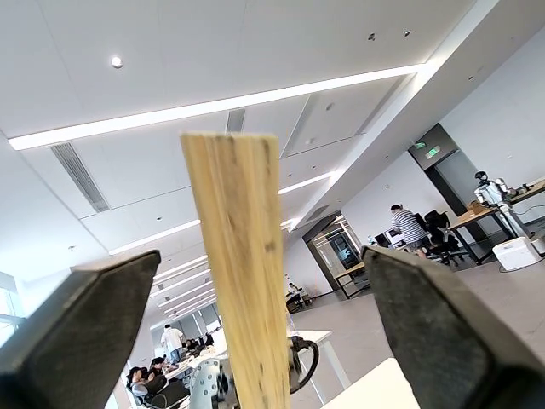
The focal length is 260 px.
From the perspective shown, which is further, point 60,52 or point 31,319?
point 60,52

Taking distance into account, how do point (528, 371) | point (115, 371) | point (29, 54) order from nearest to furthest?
point (528, 371) → point (115, 371) → point (29, 54)

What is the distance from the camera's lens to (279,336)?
3.30 inches

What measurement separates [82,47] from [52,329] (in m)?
2.01

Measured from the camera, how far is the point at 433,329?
61 millimetres

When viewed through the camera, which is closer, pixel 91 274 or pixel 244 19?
pixel 91 274

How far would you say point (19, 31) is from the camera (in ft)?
4.11

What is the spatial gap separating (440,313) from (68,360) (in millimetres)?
82

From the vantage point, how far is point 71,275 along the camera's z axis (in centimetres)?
6.7

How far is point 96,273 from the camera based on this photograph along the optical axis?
0.219 feet

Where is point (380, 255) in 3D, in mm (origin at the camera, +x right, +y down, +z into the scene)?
(37, 9, 85)

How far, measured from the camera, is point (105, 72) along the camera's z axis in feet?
5.33

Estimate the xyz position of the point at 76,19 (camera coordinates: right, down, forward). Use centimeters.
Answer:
(-99.4, -108.4, 132.7)

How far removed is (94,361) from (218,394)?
314 millimetres

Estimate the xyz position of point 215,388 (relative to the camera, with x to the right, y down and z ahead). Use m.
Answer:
(-0.064, 0.197, 0.320)

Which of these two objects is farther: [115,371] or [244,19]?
[244,19]

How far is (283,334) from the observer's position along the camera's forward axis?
0.08 meters

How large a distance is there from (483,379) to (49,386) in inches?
3.34

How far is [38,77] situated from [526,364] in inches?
85.85

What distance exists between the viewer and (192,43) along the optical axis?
167.9 cm

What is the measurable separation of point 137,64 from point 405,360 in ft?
6.90

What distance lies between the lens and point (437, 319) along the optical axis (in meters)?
0.06

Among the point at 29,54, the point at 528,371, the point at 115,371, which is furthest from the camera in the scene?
the point at 29,54
